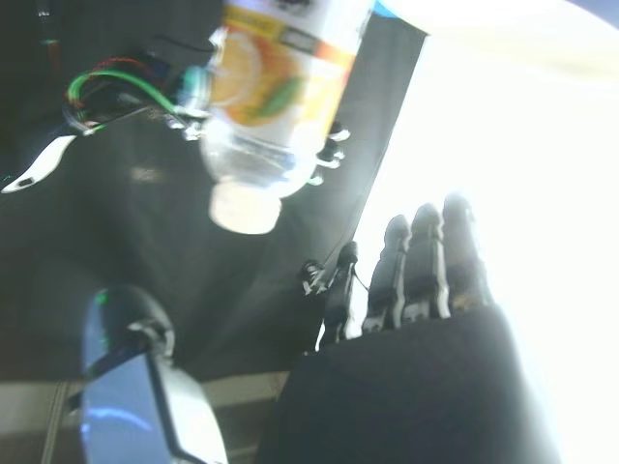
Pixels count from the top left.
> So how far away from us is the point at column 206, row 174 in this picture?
62 centimeters
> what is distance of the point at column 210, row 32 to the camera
46 centimeters
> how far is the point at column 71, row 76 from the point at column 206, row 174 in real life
26 centimeters
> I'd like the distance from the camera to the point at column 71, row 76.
42 centimeters
